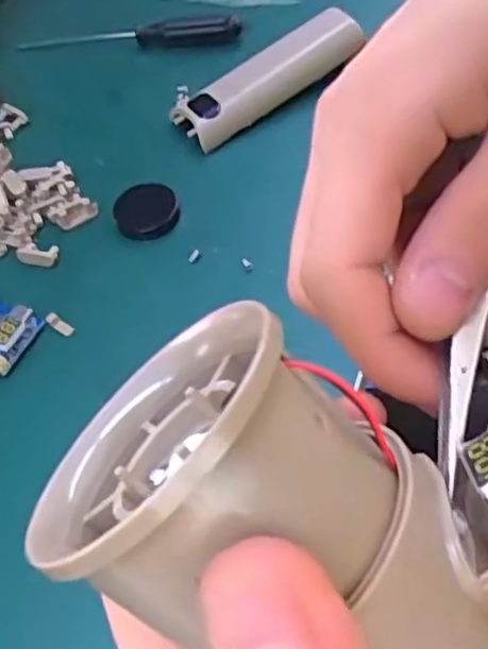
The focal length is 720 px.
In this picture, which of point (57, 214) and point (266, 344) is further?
point (57, 214)

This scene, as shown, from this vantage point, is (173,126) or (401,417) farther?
(173,126)

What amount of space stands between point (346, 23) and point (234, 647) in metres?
0.340

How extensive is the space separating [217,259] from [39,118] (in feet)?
0.475

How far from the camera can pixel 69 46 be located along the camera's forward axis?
0.421 m

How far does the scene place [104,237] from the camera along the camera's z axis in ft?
1.095

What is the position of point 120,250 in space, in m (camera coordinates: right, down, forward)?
(-0.056, -0.034, 0.328)

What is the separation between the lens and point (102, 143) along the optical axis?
364mm

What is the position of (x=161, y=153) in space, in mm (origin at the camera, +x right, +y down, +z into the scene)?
(-41, -85, 360)

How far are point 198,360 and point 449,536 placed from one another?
59 mm

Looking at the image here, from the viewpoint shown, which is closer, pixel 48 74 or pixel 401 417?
pixel 401 417

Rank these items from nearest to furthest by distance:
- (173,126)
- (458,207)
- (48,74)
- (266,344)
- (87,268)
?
(266,344)
(458,207)
(87,268)
(173,126)
(48,74)

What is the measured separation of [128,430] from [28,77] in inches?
12.48

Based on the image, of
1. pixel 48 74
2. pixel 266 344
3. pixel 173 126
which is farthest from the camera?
pixel 48 74

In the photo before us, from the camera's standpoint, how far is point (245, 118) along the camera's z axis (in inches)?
14.23

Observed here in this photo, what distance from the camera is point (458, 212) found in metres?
0.152

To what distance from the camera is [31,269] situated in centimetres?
32.8

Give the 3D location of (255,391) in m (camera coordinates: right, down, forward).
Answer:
(0.002, 0.010, 0.108)

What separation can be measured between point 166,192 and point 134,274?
0.047 metres

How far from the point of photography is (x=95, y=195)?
34.4 centimetres

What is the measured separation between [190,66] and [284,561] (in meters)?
0.352

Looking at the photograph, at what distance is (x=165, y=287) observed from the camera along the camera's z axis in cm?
31.6

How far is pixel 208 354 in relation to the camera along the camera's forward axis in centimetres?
14.9
